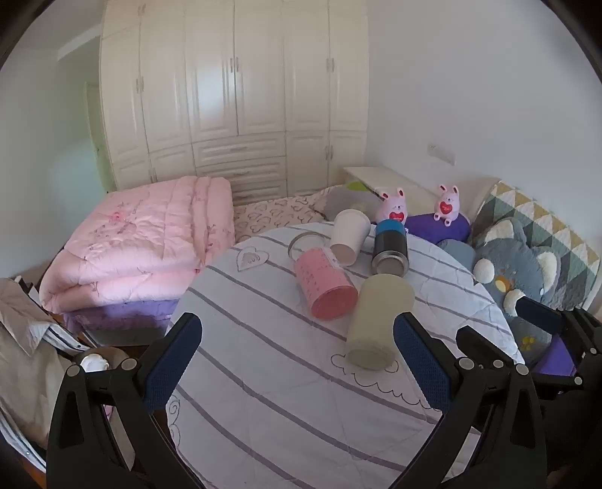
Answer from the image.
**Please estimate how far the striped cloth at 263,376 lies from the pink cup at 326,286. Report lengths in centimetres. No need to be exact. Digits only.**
13

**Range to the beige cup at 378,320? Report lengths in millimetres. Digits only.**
229

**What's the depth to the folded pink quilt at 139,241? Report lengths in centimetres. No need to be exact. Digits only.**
73

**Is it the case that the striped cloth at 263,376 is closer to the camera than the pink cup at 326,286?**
Yes

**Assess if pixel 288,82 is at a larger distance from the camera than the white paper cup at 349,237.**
Yes

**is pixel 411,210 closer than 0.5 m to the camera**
No

